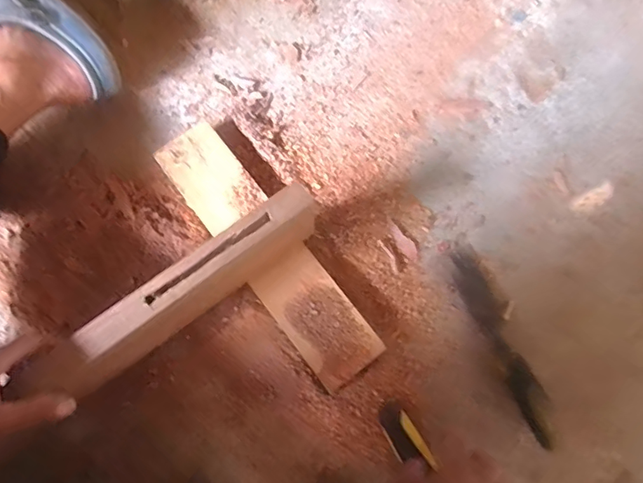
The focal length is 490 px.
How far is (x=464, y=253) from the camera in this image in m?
0.616

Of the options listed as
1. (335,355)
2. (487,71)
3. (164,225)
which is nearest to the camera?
(335,355)

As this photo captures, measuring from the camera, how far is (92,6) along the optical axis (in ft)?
2.276

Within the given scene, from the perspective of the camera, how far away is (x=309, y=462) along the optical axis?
551mm

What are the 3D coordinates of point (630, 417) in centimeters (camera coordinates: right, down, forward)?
(35.7, 20.3, 56.8)

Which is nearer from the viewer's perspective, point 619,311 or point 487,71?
point 619,311

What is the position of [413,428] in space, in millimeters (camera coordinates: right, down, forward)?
(99, 200, 527)

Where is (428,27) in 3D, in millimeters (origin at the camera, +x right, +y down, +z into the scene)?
(154, -307, 706)

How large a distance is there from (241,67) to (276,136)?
12.3cm

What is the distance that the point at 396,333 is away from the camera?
0.587 m

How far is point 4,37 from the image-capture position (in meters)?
0.595

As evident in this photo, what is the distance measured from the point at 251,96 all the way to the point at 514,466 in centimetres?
55.8

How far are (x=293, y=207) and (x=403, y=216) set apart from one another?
0.188 m

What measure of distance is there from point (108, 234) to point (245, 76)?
0.285 meters

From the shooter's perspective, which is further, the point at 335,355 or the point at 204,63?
the point at 204,63

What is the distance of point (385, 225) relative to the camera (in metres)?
0.622

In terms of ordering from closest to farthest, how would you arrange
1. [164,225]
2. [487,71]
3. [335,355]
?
[335,355], [164,225], [487,71]

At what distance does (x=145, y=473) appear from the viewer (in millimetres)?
536

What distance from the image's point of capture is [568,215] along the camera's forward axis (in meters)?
0.630

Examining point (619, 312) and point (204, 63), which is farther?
point (204, 63)

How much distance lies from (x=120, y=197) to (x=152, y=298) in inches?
8.48

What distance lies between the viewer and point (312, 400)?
0.562m

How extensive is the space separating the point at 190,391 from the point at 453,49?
571 mm
